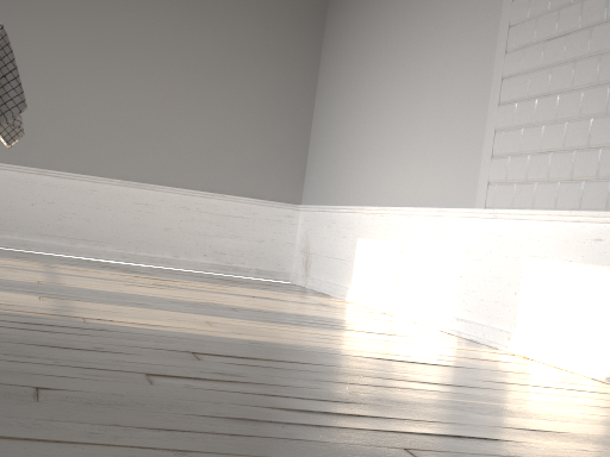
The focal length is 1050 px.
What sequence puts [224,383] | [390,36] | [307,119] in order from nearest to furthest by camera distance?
[224,383], [390,36], [307,119]

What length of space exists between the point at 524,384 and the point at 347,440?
1408 millimetres

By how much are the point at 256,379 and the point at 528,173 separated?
7.24ft

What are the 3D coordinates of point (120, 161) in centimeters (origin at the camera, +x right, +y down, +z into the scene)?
(-135, -49, 774)

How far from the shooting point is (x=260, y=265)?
26.3ft

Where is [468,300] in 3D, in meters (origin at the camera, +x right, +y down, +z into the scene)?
(0.76, 0.34, 4.89)

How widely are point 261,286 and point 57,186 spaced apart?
1.77 metres

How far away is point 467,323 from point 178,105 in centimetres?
369

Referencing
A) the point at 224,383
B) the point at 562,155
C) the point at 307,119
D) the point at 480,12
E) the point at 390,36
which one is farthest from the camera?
the point at 307,119

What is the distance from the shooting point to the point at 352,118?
23.3ft

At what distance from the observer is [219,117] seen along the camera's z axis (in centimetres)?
791

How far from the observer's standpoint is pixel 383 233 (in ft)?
20.3

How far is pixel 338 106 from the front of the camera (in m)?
7.44

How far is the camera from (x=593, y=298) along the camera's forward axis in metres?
3.84

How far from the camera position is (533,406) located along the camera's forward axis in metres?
2.75

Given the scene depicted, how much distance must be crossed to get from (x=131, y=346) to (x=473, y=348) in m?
1.84

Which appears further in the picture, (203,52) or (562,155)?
(203,52)

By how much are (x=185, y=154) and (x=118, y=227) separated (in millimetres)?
737

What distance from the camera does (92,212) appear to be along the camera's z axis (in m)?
7.68

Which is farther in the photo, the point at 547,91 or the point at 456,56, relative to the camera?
the point at 456,56

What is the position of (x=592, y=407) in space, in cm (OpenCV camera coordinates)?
(79, 49, 289)

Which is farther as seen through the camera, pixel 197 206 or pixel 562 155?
pixel 197 206

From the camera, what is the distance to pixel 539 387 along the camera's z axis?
3202 mm
